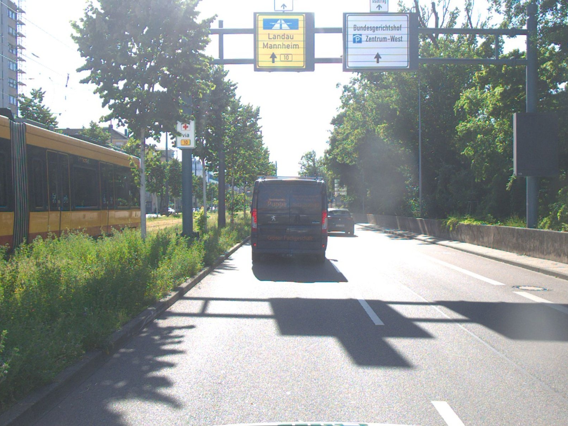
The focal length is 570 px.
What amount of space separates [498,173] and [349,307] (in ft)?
60.3

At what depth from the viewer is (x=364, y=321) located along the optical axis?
7.62 m

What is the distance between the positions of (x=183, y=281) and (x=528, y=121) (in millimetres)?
12746

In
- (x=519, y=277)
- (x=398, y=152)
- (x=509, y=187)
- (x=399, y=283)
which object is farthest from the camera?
(x=398, y=152)

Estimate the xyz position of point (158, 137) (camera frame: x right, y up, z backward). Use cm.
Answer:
(-296, 169, -1351)

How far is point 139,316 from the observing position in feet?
23.6

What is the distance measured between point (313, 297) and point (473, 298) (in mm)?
2687

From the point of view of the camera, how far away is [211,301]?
905cm

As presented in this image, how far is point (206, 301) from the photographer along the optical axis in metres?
9.04

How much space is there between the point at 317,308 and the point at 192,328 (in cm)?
217

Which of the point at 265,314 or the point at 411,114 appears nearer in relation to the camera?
the point at 265,314

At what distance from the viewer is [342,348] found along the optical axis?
6.28 metres

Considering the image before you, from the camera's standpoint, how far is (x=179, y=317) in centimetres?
779

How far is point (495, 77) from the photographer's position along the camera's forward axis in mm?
20507

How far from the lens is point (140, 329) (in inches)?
267

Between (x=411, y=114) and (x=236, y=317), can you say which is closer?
(x=236, y=317)

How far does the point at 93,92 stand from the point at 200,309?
278 inches

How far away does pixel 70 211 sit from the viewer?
16.6 m

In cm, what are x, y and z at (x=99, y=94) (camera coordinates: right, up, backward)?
(-421, 259, -1316)

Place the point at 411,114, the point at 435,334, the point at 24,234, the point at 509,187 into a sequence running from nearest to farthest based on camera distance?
1. the point at 435,334
2. the point at 24,234
3. the point at 509,187
4. the point at 411,114

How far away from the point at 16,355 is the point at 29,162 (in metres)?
11.3

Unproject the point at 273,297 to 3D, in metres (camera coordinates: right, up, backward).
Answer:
(-0.18, -1.34, -9.54)

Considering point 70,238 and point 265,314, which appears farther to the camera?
point 70,238
